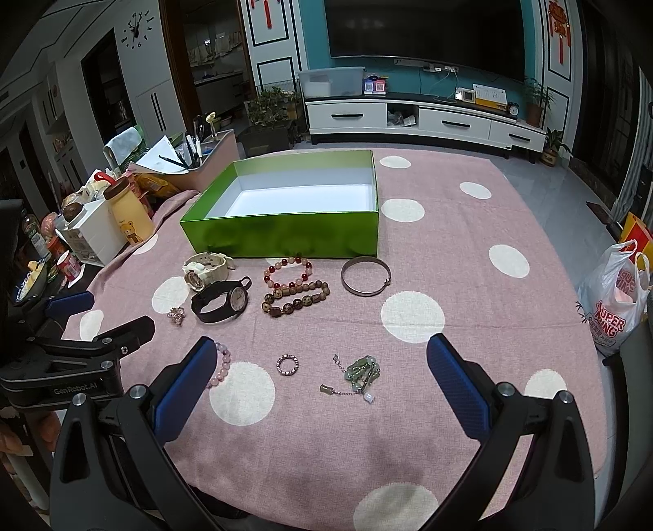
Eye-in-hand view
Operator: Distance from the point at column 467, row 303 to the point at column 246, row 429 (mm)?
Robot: 274 mm
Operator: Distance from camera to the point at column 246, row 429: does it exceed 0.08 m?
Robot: yes
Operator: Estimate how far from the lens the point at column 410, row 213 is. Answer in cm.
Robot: 38.8 cm
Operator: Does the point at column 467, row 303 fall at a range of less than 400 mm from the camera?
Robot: yes
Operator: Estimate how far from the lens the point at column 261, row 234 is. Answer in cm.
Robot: 31.5 cm
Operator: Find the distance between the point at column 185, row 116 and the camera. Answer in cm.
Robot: 206.1 cm
